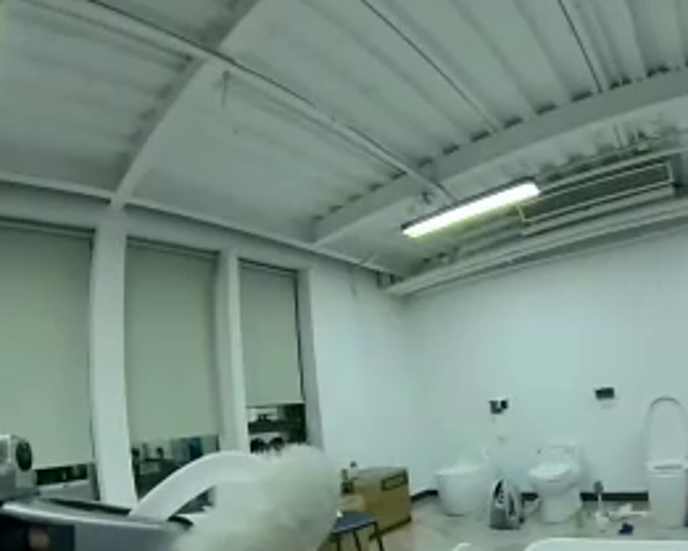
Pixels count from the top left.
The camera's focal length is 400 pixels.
Query: Tell me how far into the scene point [315, 367] sits, measured from the camera. [feet] Leave out the unit.
Result: 11.9
Query: Could you estimate how far point [618, 162] is from the camera (feet)? Leave out the unit.
Result: 8.3
Query: Report the depth value at point [119, 214]. [feet] Leave out the unit.
Result: 9.6
